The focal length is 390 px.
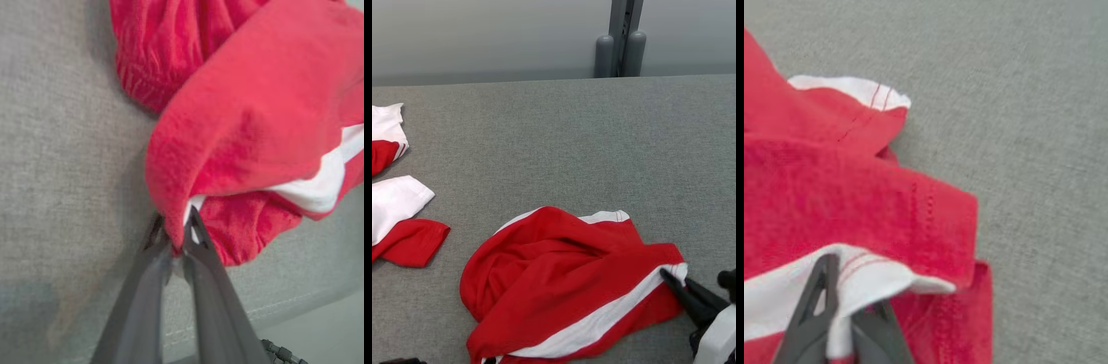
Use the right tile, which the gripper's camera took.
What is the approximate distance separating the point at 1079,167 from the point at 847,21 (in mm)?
181

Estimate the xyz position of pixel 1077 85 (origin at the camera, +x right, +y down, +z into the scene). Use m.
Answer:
(0.073, -0.048, 0.221)

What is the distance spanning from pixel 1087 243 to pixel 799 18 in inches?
9.27

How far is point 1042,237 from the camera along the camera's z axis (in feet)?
0.51

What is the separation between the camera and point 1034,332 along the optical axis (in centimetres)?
13.1

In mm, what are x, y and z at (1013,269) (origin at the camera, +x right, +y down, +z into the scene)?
(31, 32, 146)

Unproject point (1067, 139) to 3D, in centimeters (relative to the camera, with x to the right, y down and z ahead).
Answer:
(6.1, -1.8, 19.2)

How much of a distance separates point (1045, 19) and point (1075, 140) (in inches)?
4.53

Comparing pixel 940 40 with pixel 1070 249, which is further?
pixel 940 40

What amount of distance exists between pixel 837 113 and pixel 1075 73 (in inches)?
5.23

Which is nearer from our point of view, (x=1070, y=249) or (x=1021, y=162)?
(x=1070, y=249)

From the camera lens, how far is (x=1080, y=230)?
0.16 meters

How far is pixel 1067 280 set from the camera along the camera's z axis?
145mm

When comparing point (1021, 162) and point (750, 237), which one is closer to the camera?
point (750, 237)

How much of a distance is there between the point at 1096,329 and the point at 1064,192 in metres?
0.06

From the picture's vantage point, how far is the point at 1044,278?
14.5cm

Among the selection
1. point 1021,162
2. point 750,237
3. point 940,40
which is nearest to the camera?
point 750,237

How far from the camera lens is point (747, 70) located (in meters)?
0.16

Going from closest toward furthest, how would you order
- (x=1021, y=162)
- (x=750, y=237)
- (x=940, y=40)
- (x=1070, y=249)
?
(x=750, y=237)
(x=1070, y=249)
(x=1021, y=162)
(x=940, y=40)

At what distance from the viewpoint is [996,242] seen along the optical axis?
6.02 inches

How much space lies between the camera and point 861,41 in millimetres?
250

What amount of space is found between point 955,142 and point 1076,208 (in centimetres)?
5.8

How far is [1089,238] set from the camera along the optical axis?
0.515ft
